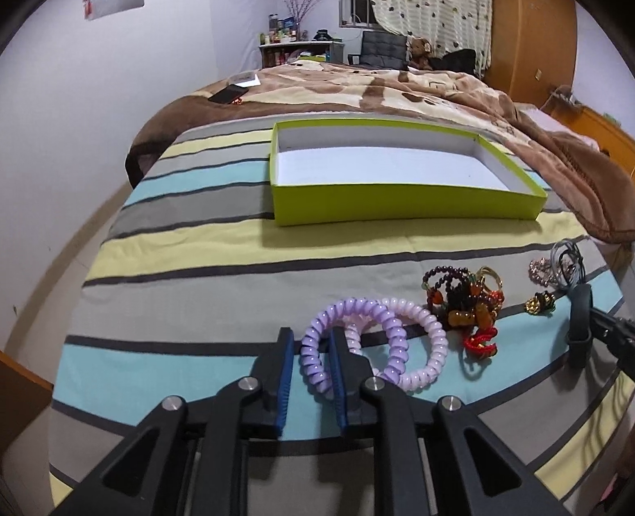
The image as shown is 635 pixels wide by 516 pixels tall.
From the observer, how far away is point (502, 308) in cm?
13.2

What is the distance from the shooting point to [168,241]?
17.0 cm

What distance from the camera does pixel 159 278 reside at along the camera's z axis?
14.6 centimetres

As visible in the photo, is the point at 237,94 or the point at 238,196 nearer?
the point at 238,196

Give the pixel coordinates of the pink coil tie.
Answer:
[425, 353]

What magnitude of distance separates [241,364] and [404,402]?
82 millimetres

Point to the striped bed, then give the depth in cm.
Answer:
(191, 284), 14.5 cm

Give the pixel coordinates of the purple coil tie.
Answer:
(314, 358)

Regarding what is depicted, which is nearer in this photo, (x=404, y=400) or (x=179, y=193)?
(x=404, y=400)

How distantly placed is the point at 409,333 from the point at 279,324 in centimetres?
7.0

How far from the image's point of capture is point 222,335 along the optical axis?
0.123m

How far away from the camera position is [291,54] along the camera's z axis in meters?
1.890

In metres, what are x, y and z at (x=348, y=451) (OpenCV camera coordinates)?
(0.014, 0.084, 0.086)

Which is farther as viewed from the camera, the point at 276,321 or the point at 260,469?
the point at 276,321

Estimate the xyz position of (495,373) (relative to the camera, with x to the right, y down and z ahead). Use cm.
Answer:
(10.0, 6.3, 10.4)

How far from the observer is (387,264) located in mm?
155

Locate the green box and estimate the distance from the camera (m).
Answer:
(396, 202), 0.172 m

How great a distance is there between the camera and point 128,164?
61.2cm

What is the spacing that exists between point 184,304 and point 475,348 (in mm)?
166

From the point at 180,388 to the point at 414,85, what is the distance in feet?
4.211

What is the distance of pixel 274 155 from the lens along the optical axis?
20.4 cm
